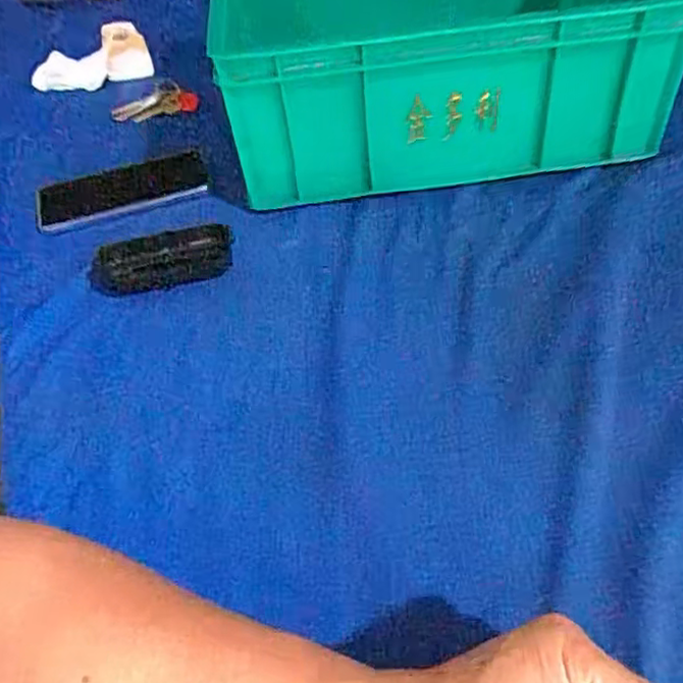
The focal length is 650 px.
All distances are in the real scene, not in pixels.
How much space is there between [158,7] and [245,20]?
20.4 centimetres

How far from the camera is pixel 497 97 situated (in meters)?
0.56

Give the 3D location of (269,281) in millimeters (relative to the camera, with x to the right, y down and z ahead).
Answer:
(-62, -52, 581)

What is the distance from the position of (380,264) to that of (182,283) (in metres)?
0.17

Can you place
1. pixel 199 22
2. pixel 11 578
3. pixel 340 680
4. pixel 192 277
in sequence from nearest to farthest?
pixel 340 680 → pixel 11 578 → pixel 192 277 → pixel 199 22

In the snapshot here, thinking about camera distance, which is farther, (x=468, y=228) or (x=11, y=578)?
(x=468, y=228)

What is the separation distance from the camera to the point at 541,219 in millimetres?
573

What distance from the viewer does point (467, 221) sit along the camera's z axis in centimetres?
59.5

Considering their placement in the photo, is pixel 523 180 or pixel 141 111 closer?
pixel 523 180

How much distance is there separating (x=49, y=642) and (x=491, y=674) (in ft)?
0.65

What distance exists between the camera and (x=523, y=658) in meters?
0.26

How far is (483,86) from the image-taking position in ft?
1.82

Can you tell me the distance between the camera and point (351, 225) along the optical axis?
0.61 m

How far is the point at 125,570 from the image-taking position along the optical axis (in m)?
0.33

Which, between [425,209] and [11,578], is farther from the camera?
[425,209]

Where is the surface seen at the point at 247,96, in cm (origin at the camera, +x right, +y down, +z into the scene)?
(-7.7, -20.2, 55.8)

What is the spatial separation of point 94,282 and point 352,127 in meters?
0.27

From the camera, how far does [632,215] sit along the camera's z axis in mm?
562

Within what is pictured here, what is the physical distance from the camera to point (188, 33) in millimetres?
1136

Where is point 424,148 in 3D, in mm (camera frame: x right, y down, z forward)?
(76, -175, 601)

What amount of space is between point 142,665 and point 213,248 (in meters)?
0.36

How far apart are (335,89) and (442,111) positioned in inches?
3.68

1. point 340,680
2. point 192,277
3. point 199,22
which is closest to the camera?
point 340,680
